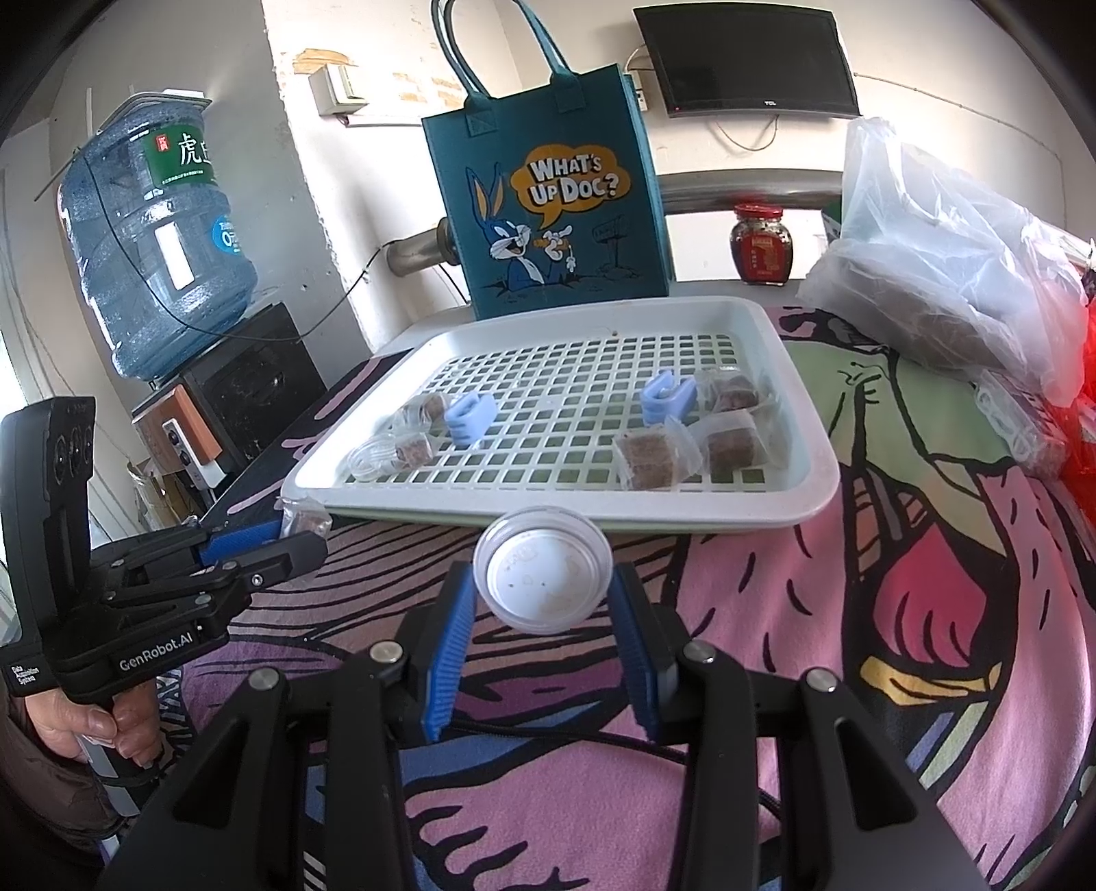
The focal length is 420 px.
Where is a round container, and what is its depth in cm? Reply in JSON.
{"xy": [542, 564], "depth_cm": 12.7}
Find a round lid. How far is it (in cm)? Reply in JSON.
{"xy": [762, 212], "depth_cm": 38.2}
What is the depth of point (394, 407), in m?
0.34
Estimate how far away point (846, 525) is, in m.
0.16
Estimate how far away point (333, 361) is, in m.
0.59
